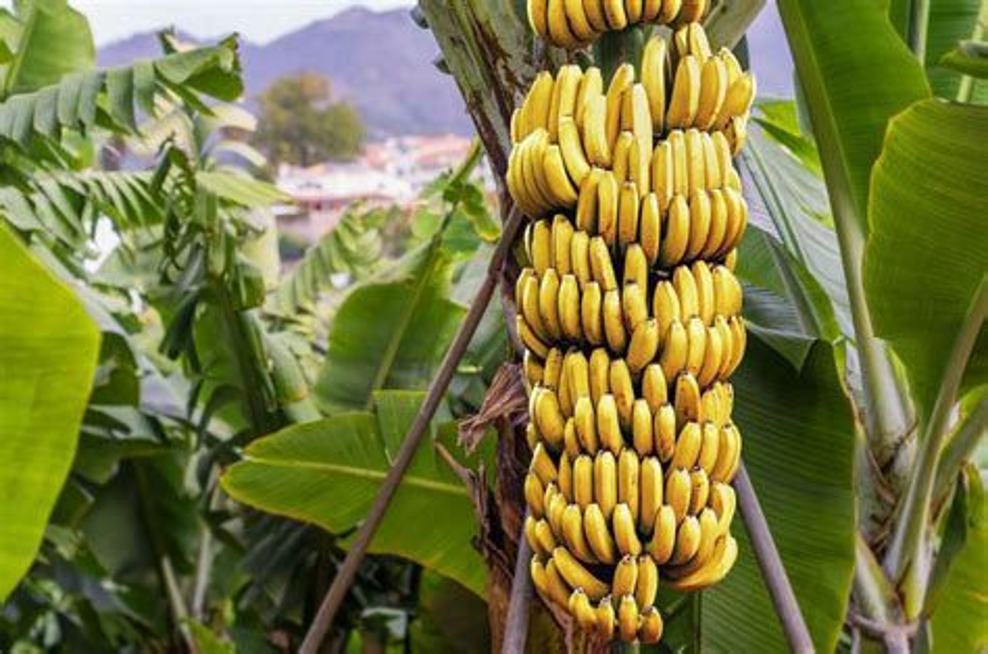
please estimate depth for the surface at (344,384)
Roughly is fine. 598 centimetres
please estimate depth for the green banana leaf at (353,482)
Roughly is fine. 460 centimetres
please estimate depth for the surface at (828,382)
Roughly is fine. 382 centimetres
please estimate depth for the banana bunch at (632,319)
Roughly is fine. 290 centimetres
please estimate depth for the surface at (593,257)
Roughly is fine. 291 centimetres
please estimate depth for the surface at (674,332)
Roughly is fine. 289 centimetres
